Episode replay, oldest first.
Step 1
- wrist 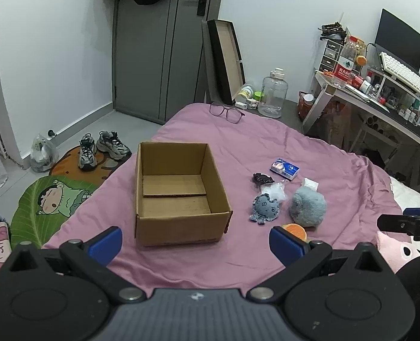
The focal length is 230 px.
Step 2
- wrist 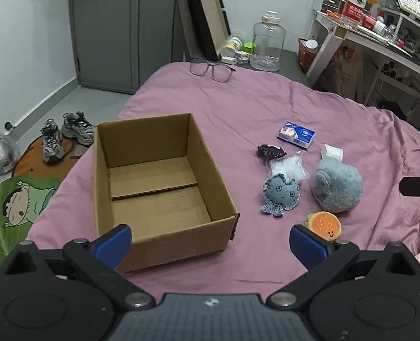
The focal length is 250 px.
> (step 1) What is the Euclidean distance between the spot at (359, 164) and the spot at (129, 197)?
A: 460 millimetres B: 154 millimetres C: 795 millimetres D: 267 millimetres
C
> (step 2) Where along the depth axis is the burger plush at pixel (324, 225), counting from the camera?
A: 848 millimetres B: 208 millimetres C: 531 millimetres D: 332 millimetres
D
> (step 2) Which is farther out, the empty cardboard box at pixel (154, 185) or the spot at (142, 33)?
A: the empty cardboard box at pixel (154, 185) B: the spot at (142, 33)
B
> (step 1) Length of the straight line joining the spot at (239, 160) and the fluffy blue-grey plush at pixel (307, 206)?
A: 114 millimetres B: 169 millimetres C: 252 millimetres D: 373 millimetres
C
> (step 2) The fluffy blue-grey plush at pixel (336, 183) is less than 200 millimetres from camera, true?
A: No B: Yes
A
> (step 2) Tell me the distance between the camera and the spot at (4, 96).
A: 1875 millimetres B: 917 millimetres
B
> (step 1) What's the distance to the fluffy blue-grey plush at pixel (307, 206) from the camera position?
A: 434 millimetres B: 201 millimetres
A
